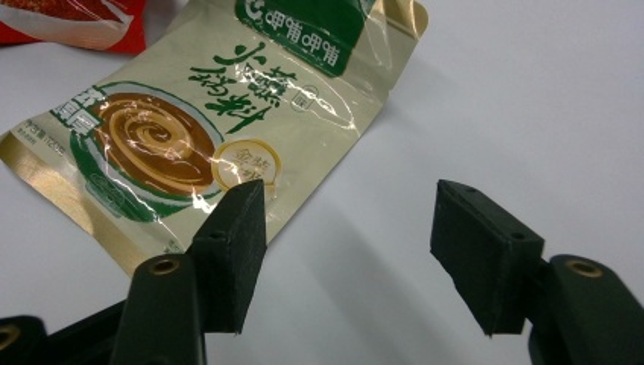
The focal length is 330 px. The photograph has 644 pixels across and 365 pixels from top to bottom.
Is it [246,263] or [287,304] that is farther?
[287,304]

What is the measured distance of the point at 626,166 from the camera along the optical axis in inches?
6.80

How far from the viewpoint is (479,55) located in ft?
0.684

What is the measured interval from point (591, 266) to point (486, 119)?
0.437 feet

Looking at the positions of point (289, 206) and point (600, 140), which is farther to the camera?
point (600, 140)

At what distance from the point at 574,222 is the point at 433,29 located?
0.143 meters

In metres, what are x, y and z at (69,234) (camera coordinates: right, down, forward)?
(-0.101, 0.021, 0.131)

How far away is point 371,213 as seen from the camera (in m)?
0.147

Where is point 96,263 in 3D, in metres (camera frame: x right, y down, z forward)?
(-0.087, 0.032, 0.127)

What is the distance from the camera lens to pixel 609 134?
18.3cm

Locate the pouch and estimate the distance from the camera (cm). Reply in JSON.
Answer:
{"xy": [228, 114], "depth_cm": 15.4}

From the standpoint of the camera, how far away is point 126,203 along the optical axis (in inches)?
4.98

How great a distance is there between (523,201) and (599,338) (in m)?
0.122

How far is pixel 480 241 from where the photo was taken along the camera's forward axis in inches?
2.96

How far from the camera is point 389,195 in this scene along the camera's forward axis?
153 mm

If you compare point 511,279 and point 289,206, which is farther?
point 289,206

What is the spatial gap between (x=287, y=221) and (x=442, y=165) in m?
0.082

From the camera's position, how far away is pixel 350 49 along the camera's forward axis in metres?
0.175
